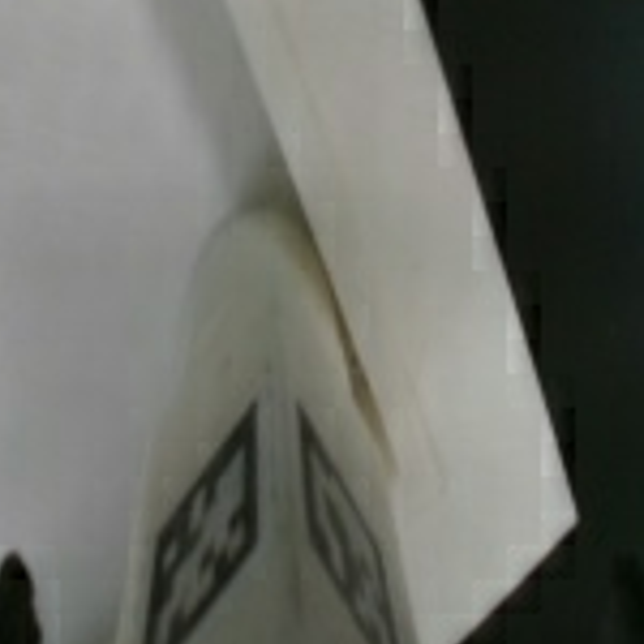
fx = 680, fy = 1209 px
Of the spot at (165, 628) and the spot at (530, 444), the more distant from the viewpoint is the spot at (530, 444).
